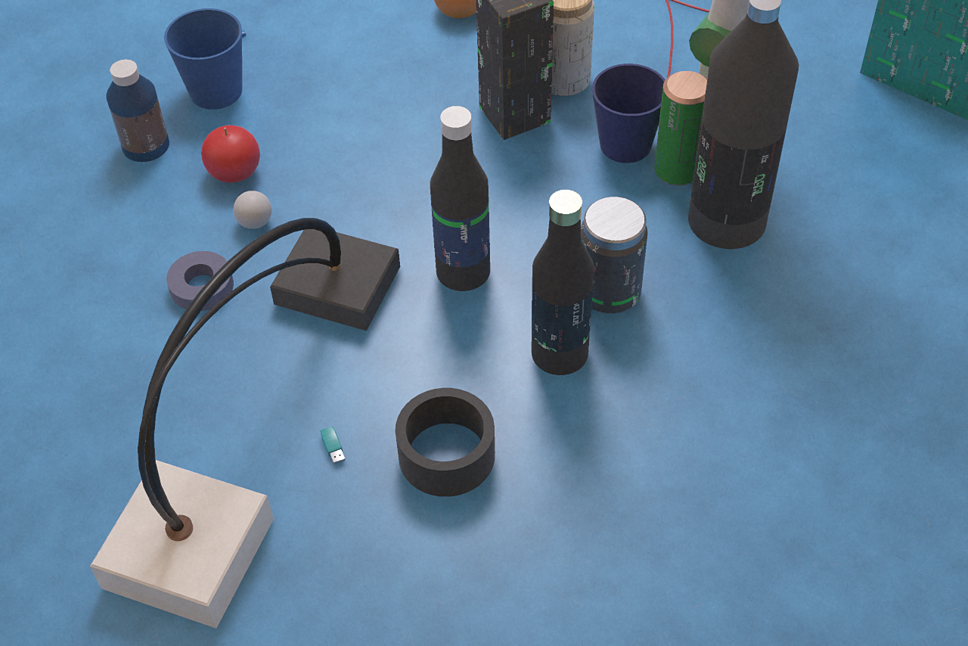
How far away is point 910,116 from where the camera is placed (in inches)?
66.22

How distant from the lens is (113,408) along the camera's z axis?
56.77 inches

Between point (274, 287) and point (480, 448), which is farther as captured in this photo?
point (274, 287)

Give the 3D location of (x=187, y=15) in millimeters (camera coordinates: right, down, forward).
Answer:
(-355, -369, 1685)

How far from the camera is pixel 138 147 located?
1642mm

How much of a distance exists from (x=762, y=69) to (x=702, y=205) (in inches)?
8.07

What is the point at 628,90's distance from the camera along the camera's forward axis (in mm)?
1642

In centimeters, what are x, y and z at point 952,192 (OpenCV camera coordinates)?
(53.6, -14.9, 160.5)

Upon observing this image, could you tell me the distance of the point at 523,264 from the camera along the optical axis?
5.089 ft

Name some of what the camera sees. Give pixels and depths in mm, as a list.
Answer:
- plug (333, 445): 1398 mm

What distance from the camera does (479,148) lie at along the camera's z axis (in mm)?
1663

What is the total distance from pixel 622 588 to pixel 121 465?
51.0 centimetres

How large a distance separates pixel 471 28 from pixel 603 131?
284 millimetres

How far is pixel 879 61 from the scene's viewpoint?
5.575 ft

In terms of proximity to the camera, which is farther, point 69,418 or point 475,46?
point 475,46

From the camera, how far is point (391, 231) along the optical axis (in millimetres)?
1585

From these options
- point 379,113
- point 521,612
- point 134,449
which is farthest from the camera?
point 379,113

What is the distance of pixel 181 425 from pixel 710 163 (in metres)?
0.611
